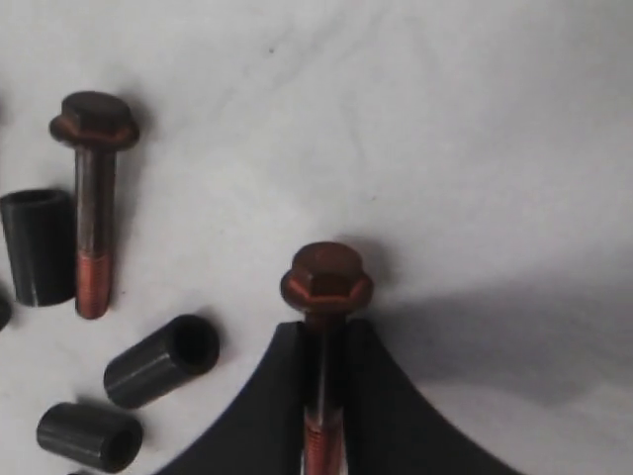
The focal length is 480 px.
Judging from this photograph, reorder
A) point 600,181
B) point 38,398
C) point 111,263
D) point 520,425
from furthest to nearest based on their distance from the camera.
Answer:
point 38,398 > point 111,263 > point 520,425 > point 600,181

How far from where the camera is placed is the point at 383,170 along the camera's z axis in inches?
4.09

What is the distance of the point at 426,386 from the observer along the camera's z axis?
116 mm

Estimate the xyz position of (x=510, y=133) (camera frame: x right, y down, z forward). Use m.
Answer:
(0.035, -0.016, 0.091)

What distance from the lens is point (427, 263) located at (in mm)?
106

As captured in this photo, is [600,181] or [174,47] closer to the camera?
[600,181]

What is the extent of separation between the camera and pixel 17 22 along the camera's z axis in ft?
0.44

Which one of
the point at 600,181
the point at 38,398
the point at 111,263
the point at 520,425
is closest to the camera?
the point at 600,181

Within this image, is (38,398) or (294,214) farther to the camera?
(38,398)

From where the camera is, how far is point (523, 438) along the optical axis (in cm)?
10.9

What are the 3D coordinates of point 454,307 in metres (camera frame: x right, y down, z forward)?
(0.029, 0.020, 0.107)

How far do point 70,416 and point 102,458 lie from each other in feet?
0.07

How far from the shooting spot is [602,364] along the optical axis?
3.83 inches

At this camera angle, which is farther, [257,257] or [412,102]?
[257,257]

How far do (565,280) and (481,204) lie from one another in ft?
0.07

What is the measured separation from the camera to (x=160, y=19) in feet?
0.38

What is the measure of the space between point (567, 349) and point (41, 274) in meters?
0.14

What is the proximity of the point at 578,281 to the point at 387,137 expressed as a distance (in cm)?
4.6

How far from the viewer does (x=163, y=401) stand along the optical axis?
0.16 metres

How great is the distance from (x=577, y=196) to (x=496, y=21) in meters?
0.04

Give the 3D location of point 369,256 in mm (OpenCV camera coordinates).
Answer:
(11, 9, 112)

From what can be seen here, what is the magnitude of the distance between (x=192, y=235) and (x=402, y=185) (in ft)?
0.20

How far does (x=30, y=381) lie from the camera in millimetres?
186
